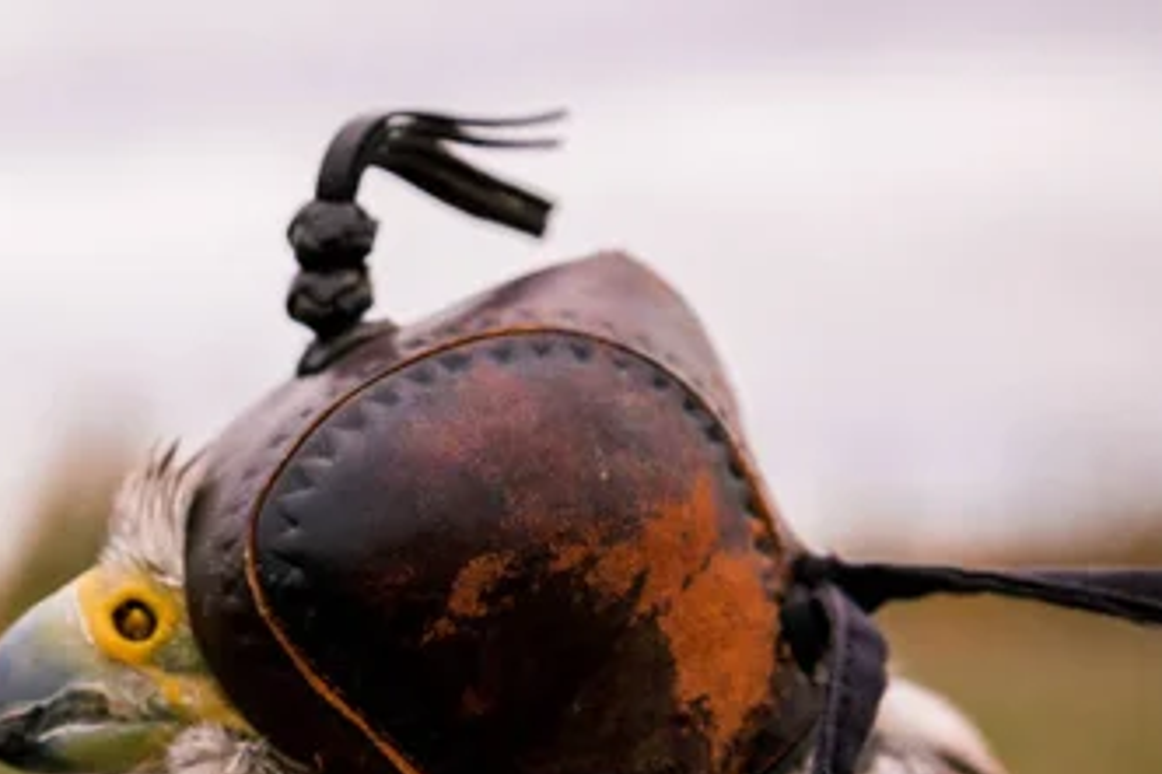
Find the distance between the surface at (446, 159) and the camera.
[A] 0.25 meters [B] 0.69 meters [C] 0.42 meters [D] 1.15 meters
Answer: A
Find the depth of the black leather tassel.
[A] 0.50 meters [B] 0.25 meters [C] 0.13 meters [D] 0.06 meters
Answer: B
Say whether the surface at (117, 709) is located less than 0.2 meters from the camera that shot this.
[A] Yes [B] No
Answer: B
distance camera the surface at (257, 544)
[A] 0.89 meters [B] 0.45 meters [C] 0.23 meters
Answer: C
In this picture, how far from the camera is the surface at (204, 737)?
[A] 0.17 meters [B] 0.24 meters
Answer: B
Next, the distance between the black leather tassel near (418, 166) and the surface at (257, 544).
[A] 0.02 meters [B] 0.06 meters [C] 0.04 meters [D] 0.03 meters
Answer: C
